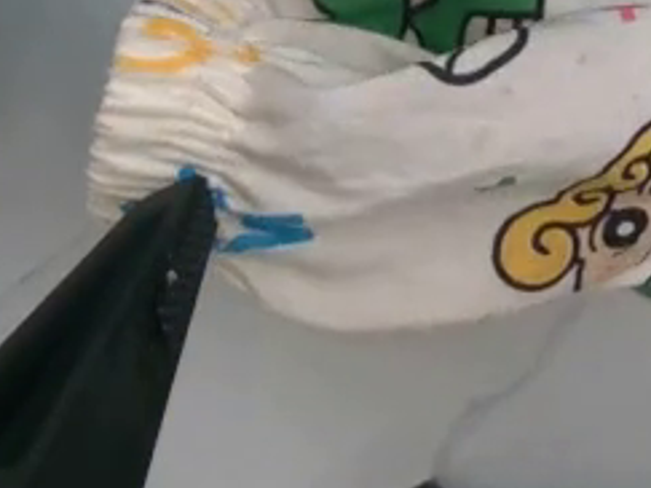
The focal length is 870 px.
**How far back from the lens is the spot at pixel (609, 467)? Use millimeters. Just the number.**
889

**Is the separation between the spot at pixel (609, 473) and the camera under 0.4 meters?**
Nope

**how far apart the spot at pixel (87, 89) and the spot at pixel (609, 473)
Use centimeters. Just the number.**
63.8

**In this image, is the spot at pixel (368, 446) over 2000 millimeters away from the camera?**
Nope

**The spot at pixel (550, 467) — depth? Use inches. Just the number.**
34.6

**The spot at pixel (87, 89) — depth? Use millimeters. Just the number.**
630

